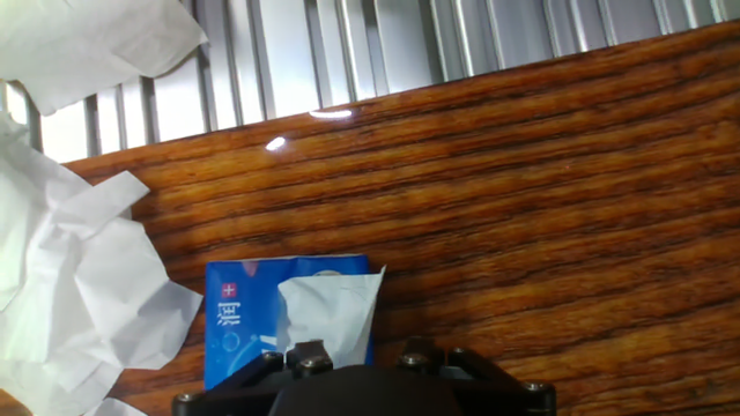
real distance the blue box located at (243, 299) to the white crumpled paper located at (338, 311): 54mm
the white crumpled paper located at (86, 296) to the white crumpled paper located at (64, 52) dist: 150mm
